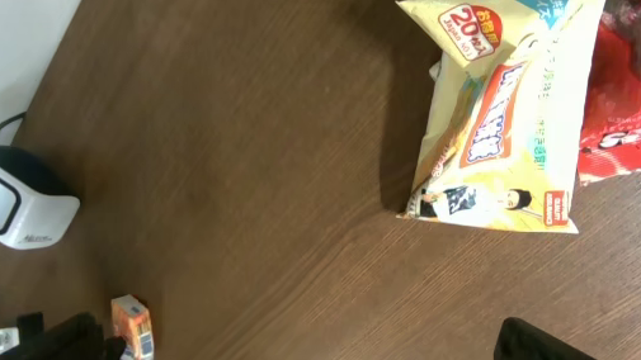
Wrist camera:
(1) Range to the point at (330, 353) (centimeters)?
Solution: Roughly 41.4cm from the viewpoint.
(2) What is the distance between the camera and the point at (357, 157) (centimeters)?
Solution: Its depth is about 38.7cm.
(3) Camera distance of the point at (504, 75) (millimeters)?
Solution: Its depth is about 264mm.
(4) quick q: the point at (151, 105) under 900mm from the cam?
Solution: Yes.
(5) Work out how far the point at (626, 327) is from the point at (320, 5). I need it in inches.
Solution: About 14.7in apart.
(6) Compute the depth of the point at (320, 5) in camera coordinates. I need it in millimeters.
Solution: Close to 386mm.
